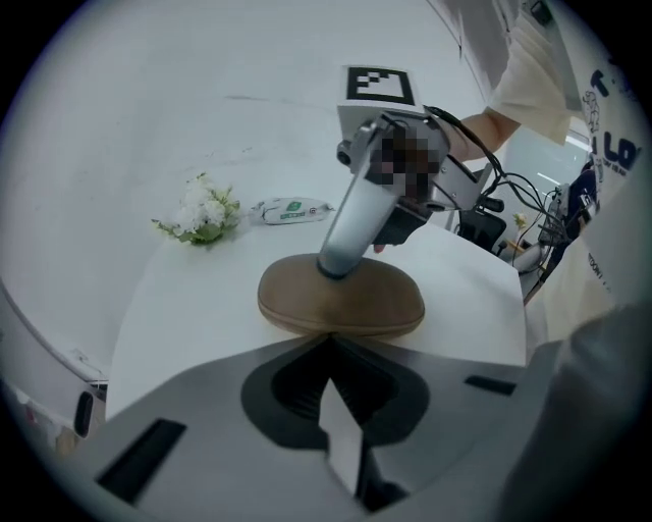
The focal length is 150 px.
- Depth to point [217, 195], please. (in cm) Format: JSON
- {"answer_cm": 24.9}
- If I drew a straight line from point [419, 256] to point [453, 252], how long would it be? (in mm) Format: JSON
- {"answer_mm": 171}
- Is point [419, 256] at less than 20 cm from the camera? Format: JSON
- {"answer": false}
